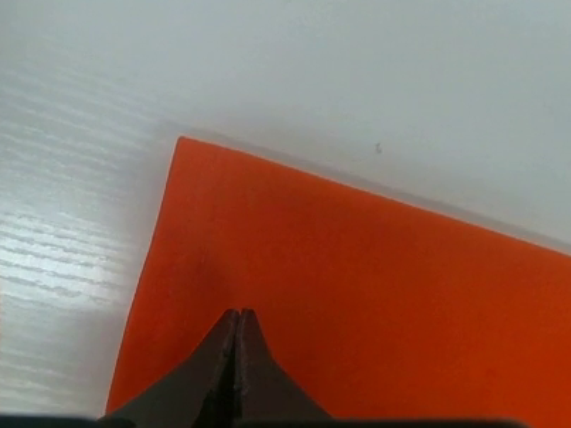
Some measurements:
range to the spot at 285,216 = 17.2 cm
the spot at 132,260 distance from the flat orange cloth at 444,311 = 9.9 cm
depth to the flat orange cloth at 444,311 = 17.8 cm
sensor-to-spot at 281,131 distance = 17.5 cm
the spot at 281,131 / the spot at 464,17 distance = 7.3 cm
